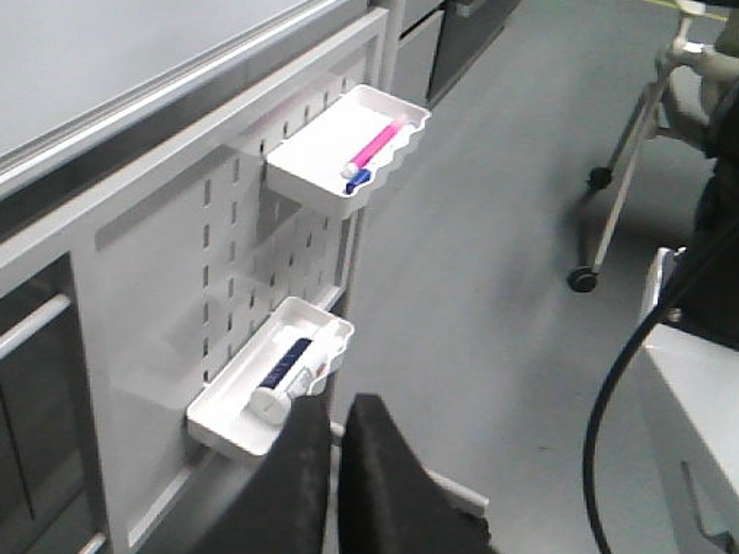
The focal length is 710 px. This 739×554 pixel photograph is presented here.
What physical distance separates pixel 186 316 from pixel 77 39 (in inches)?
11.10

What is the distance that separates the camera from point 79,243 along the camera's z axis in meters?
0.397

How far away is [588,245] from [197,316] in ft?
5.330

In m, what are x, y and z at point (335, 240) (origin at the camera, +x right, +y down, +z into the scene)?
(-0.043, -0.045, 0.889)

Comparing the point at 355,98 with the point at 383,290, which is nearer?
the point at 355,98

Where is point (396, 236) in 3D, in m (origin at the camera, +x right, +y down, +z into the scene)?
(0.072, -0.110, 1.927)

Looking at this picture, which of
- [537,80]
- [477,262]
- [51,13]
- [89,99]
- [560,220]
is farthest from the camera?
[537,80]

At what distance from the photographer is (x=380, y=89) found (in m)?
0.789

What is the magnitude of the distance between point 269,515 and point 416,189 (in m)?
2.068

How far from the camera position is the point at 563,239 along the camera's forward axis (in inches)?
80.37

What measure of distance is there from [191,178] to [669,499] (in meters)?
0.378

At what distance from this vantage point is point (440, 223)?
2.008 m

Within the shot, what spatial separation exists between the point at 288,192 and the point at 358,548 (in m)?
0.543

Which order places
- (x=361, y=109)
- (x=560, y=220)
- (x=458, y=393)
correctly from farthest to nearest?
1. (x=560, y=220)
2. (x=458, y=393)
3. (x=361, y=109)

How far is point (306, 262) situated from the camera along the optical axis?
817 millimetres

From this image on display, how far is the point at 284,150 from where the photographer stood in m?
0.625

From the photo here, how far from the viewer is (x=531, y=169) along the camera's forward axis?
2321 millimetres

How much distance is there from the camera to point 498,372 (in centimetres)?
159.1

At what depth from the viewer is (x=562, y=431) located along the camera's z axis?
4.906 feet

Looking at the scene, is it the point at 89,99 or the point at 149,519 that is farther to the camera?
the point at 149,519

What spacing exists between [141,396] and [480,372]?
1.114 metres

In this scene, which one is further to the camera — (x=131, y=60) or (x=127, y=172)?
(x=127, y=172)

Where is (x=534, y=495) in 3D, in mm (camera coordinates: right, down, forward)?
(302, 400, 1362)
